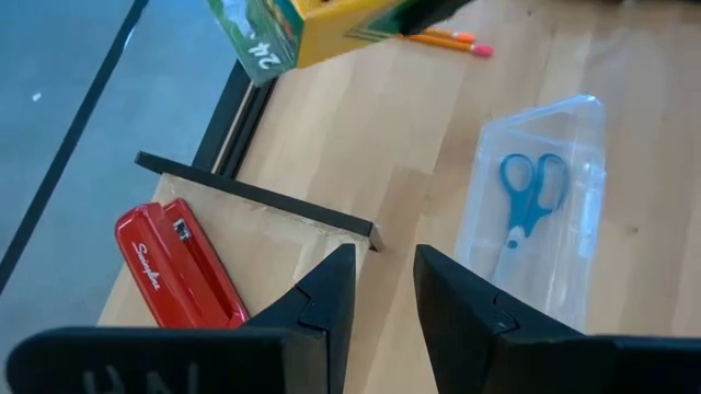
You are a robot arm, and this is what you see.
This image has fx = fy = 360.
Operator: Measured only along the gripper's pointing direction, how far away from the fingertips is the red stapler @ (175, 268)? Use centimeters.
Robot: 11.2
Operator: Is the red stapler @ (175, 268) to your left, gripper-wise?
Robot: yes
